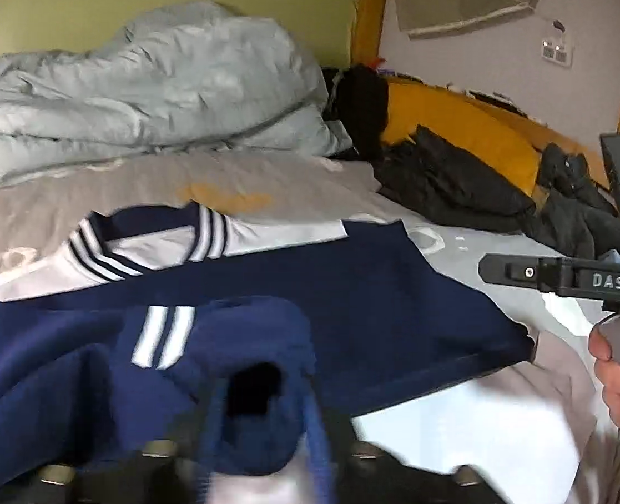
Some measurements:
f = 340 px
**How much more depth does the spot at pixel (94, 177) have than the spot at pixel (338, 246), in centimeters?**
11.0

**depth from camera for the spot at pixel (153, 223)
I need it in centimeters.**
36.8

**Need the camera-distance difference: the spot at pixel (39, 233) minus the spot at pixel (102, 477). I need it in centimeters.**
28.6

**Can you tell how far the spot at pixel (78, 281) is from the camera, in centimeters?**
26.9

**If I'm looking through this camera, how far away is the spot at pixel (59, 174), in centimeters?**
49.2

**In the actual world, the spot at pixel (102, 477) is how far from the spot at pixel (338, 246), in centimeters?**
34.5

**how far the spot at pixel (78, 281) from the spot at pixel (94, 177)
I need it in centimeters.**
31.6

